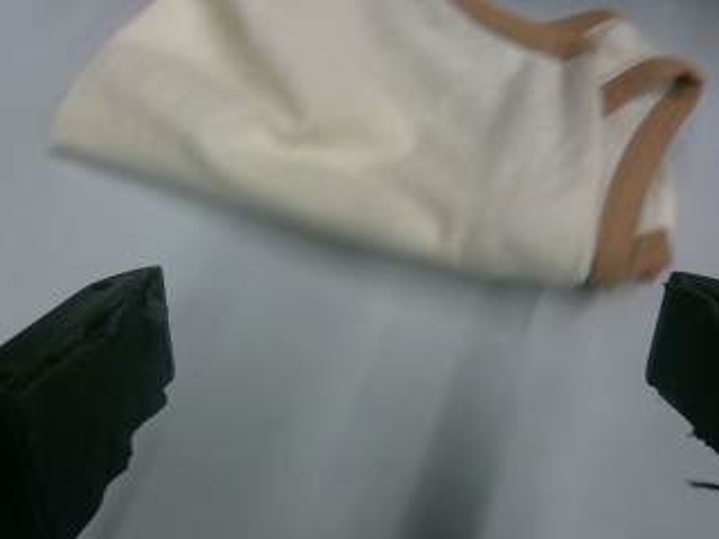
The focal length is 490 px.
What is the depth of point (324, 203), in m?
0.185
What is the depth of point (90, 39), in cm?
23.1
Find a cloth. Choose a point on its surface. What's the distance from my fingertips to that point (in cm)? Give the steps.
Where the fingertips would meet: at (405, 302), depth: about 11.4 cm
Cloth: at (360, 144), depth: about 19.6 cm
Forward = object depth - fingertip depth = 19.6 - 11.4 = 8.2 cm
Right of the fingertips: about -1.1 cm
Down from the fingertips: about -5.8 cm
Total distance = sqrt(forward^2 + right^2 + down^2) = sqrt(8.2^2 + (-1.1)^2 + (-5.8)^2) = 10.1 cm
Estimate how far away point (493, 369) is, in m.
0.155
